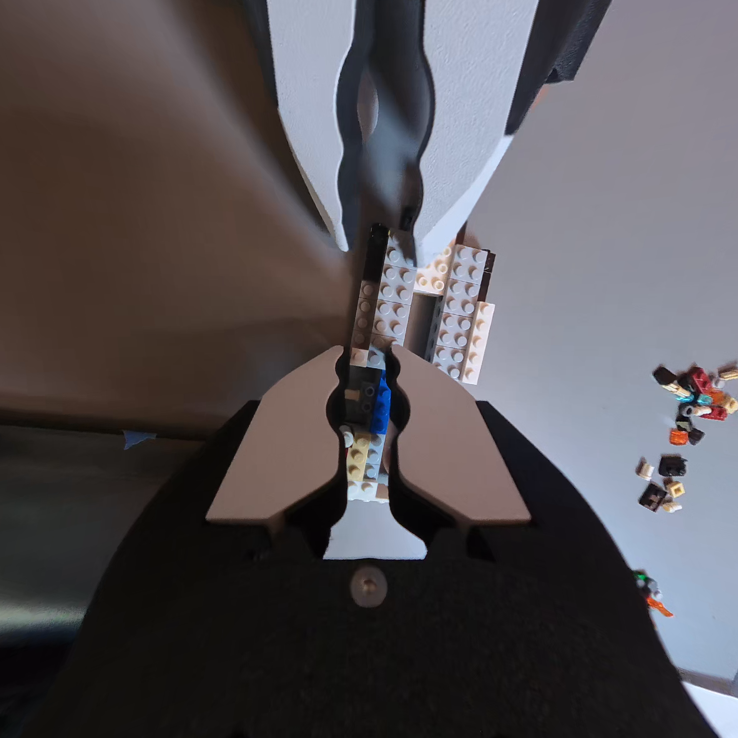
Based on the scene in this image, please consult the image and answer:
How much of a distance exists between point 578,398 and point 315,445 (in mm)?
178

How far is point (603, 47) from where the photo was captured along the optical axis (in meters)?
0.157

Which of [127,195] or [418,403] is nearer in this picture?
[418,403]

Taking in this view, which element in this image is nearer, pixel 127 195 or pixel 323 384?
pixel 323 384

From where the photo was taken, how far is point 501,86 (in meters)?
0.082

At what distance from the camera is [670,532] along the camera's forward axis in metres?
0.216

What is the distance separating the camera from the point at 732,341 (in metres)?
0.199

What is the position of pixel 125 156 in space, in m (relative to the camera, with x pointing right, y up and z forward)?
(-0.105, 0.092, 0.133)

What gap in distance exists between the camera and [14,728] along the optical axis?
14.4 centimetres

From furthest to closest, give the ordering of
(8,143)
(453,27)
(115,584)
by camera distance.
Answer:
(8,143), (453,27), (115,584)

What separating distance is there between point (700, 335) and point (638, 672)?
235 millimetres

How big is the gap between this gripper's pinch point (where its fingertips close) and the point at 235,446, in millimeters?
78

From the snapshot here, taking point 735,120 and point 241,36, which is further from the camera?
point 735,120

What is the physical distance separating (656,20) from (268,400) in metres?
0.268

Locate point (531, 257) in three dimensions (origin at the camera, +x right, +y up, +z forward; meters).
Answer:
(0.089, 0.061, 0.169)

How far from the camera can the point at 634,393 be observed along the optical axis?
0.193 metres

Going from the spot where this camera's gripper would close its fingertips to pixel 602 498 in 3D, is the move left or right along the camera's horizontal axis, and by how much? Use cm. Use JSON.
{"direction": "right", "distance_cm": 15.3}

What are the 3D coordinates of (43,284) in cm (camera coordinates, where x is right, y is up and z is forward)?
(-14.3, 3.7, 13.6)

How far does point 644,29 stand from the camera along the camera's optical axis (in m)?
0.159

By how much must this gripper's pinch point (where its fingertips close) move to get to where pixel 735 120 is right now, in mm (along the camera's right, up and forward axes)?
(207, 132, 30)

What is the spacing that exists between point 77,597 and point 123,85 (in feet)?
0.749

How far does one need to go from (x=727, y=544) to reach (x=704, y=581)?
0.032 m

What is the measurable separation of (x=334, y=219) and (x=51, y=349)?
14.1cm

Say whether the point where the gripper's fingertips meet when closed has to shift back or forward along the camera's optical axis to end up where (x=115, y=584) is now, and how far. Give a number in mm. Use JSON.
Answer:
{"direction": "back", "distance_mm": 91}

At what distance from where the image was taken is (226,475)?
0.072 metres

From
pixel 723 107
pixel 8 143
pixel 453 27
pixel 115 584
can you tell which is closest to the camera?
pixel 115 584

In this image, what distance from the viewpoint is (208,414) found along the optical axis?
156 millimetres
